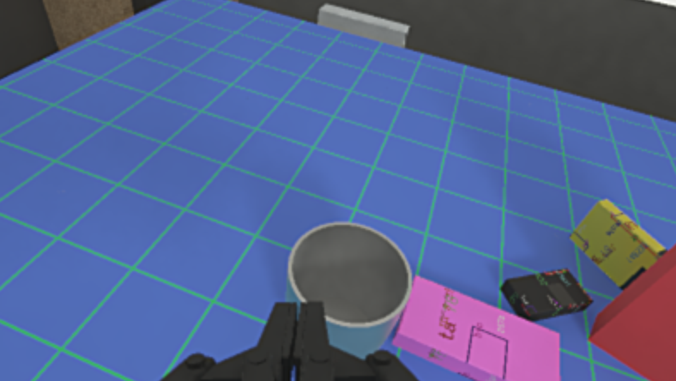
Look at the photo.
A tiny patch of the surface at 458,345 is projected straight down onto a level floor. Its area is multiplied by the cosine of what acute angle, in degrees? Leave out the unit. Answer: 1
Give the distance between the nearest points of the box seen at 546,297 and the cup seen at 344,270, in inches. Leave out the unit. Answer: 4
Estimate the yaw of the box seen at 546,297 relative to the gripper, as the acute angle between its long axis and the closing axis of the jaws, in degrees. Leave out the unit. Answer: 14
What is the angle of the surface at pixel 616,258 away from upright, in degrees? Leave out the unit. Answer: 0
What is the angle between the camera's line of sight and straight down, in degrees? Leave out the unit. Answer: 47
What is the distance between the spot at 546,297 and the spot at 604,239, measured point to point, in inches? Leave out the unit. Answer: 3
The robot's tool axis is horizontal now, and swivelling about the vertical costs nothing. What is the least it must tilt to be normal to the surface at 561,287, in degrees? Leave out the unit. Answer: 90
